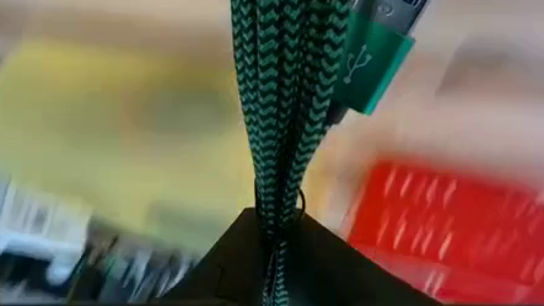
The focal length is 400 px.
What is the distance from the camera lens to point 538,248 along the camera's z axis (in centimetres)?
19.5

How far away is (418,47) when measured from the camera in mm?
144

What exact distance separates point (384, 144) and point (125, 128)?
13.4 centimetres

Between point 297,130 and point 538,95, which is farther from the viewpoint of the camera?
point 538,95

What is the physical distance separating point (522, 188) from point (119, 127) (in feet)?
0.668

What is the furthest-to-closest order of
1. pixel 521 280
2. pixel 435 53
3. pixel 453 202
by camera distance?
pixel 453 202 > pixel 521 280 > pixel 435 53

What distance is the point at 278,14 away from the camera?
0.264 ft

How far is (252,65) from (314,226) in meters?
0.039

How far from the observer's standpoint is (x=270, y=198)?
0.093 m

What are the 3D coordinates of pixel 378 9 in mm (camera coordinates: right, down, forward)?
(25, -34, 98)

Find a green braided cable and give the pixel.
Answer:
[278, 80]

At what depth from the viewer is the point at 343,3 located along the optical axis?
0.080 m

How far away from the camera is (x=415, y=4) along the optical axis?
9.8 centimetres

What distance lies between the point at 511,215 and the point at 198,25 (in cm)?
17.7

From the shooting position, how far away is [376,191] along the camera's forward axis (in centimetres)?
21.5

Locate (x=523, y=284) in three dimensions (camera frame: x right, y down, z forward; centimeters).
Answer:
(11.2, 5.9, 18.5)

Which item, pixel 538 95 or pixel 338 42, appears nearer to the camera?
pixel 338 42

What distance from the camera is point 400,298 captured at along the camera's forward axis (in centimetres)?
6.2
